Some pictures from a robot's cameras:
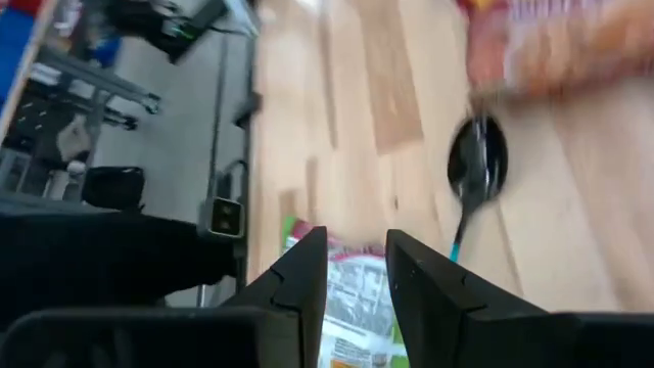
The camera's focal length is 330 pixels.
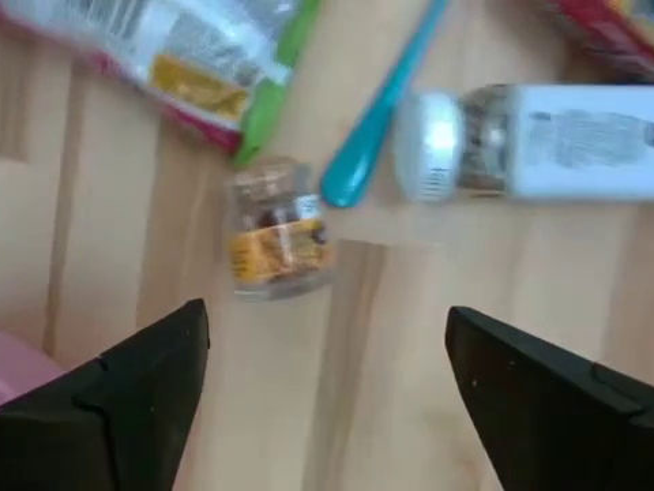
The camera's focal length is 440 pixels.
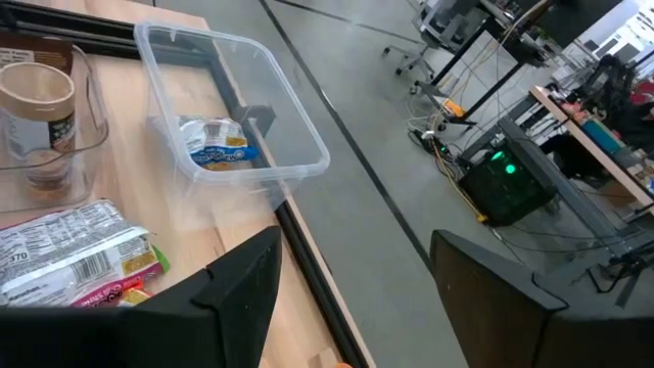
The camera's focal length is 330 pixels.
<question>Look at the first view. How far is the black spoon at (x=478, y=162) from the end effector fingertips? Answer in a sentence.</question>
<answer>That's about 149 millimeters.</answer>
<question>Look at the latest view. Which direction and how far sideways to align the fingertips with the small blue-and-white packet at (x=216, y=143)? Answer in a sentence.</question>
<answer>My estimate is 172 millimeters left.</answer>
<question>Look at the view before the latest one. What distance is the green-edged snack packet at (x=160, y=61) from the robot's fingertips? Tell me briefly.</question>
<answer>About 123 millimeters.</answer>
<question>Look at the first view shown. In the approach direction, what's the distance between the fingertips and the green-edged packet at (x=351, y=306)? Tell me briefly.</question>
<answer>Approx. 97 millimeters.</answer>
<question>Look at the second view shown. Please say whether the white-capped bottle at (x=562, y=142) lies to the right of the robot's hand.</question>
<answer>yes</answer>
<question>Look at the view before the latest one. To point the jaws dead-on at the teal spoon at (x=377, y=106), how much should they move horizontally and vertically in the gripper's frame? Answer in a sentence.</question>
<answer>Shift it 29 millimeters right and 45 millimeters up.</answer>
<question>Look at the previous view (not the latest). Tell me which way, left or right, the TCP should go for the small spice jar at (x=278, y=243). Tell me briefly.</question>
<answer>Confirmed: left.</answer>
